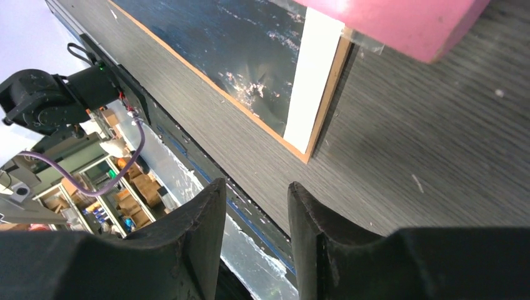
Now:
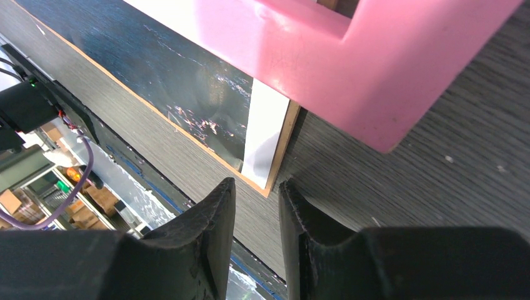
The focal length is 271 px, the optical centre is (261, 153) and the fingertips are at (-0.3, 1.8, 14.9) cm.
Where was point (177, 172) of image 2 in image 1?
[220, 147]
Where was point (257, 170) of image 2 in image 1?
[298, 131]
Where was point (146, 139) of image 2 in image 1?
[194, 115]
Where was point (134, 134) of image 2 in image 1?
[183, 111]
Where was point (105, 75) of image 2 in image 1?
[165, 51]
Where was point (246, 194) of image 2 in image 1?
[285, 163]
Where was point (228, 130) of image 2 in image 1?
[275, 90]
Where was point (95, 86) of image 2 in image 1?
[154, 64]
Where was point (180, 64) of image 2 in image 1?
[235, 26]
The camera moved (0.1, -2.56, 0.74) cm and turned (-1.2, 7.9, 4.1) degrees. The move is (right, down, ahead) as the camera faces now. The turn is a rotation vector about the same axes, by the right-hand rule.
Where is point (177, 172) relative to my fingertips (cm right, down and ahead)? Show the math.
In image 1: (220, 147)
Lens distortion: small
With the camera's turn undone = (220, 147) rotated by (1.2, -7.9, -4.1) degrees = (180, 145)
Disparity in y = 145 - 172 = -27 px
Pixels from centre = 145 - 153 = -8 px
Depth = (focal length · move down - pixels from centre · move ahead) / disparity = (271 · (-2.56) - (-8) · 0.74) / (-27) = (-693.76 - (-5.92)) / (-27) = -687.84 / (-27) = 25.5 cm
Right of the camera = (x - centre x) · depth / focal length = (177 - 261) · 25.5 / 271 = -7.9 cm
Down from the camera = (y - centre y) · depth / focal length = (172 - 153) · 25.5 / 271 = 1.8 cm
From the fingertips = (right, down, depth) - fingertips = (-7.9, 1.8, 25.5) - (-0.3, 1.8, 14.9) = (-7.6, 0.0, 10.6) cm
Between the fingers? no
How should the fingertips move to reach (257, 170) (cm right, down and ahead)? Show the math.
In image 1: (298, 131)
Lens distortion: small
With the camera's turn undone = (298, 131) rotated by (1.2, -7.9, -4.1) degrees = (259, 124)
Disparity in y = 124 - 170 = -46 px
Pixels from centre = 124 - 153 = -29 px
Depth = (focal length · move down - pixels from centre · move ahead) / disparity = (271 · (-2.56) - (-29) · 0.74) / (-46) = (-693.76 - (-21.46)) / (-46) = -672.3 / (-46) = 14.6 cm
Right of the camera = (x - centre x) · depth / focal length = (257 - 261) · 14.6 / 271 = -0.2 cm
Down from the camera = (y - centre y) · depth / focal length = (170 - 153) · 14.6 / 271 = 0.9 cm
From the fingertips = (right, down, depth) - fingertips = (-0.2, 0.9, 14.6) - (-0.3, 1.8, 14.9) = (0.1, -0.9, -0.3) cm
Between the fingers? yes
